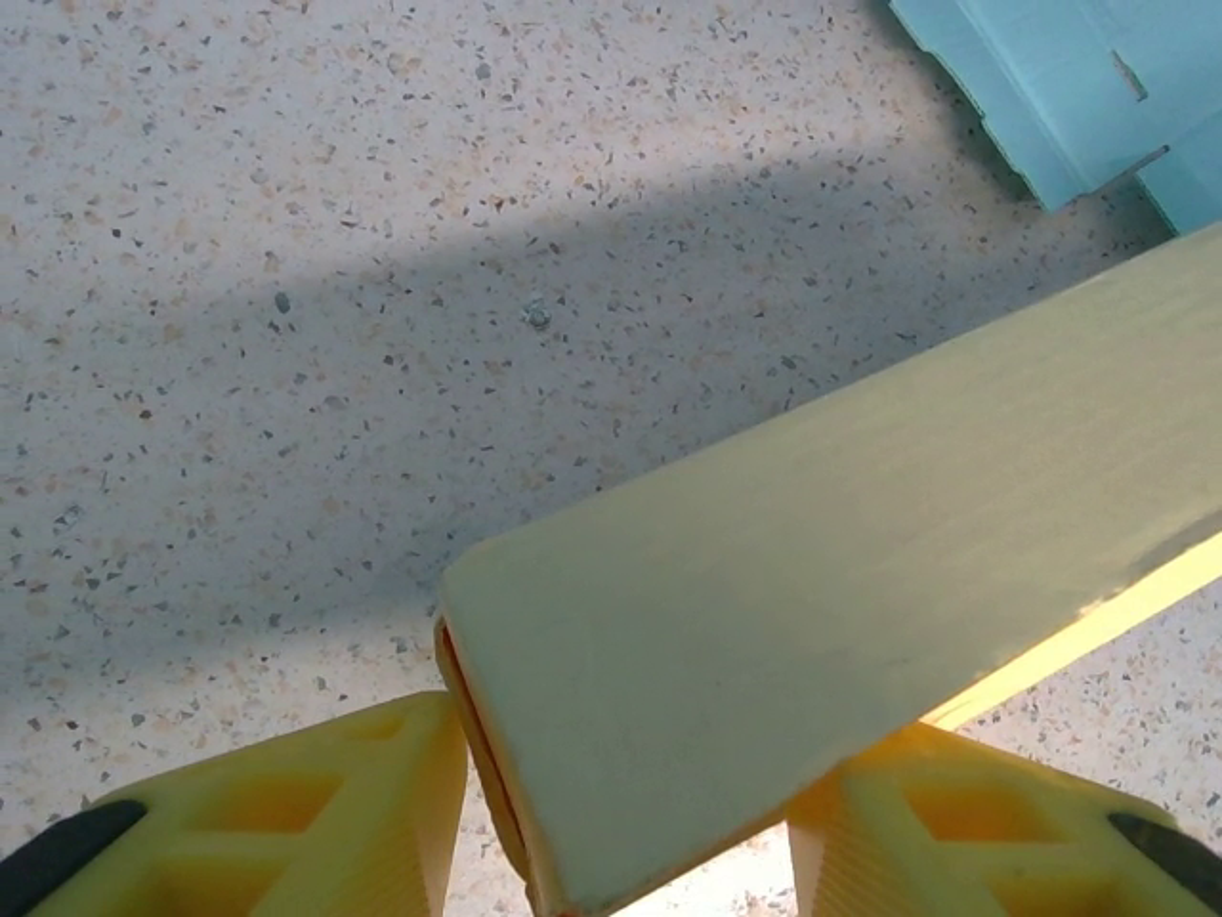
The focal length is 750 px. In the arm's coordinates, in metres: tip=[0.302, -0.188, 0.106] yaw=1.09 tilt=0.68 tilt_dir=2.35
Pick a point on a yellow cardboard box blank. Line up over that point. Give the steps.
Yellow cardboard box blank: at (673, 650)
Going straight down, the gripper lands at: (621, 730)
Offset right in the image ≈ 0.003 m
Offset up in the image ≈ 0.010 m
Image right, in the arm's axes = (cos(yaw), sin(yaw)) = (cos(1.09), sin(1.09)) = (0.462, 0.887)
Image up, in the arm's axes = (-sin(yaw), cos(yaw)) = (-0.887, 0.462)
Move = offset right · image right + offset up · image up = 0.003 · (0.462, 0.887) + 0.010 · (-0.887, 0.462) = (-0.007, 0.007) m
Goal = tip + move = (0.302, -0.188) + (-0.007, 0.007) = (0.295, -0.181) m
Length of the move = √((-0.007)² + 0.007²) = 0.010 m
Lined up to begin with (within 0.02 m)? 0.010 < 0.02, so yes
